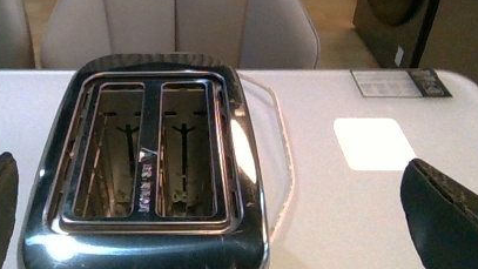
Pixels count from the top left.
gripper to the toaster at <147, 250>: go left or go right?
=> Left!
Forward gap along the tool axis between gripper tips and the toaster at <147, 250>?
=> Looks like 10 centimetres.
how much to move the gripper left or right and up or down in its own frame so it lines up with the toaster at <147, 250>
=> Move the gripper 2 centimetres left and 16 centimetres down.
